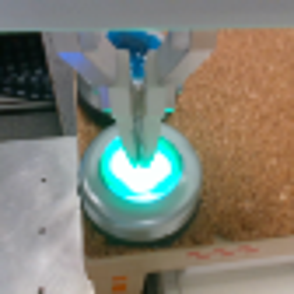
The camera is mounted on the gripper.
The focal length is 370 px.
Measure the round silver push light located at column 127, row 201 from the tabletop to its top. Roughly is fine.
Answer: 4 centimeters
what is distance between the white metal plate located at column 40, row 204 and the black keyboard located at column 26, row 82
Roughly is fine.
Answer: 117 centimeters
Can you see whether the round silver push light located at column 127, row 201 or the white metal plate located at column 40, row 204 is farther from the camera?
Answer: The white metal plate
